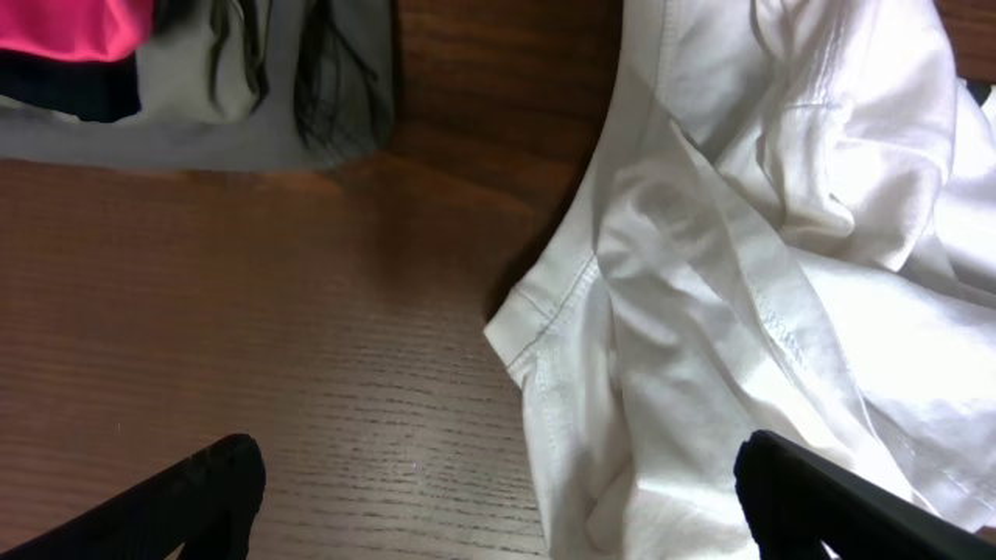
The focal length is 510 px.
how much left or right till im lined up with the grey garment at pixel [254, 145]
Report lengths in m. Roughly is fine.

0.08 meters left

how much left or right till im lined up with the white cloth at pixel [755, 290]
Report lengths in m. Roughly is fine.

0.08 meters right

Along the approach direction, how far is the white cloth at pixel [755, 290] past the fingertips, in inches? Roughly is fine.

3 inches

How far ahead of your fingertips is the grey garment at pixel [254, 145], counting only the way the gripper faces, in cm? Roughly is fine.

10 centimeters

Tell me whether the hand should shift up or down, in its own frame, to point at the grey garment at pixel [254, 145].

up

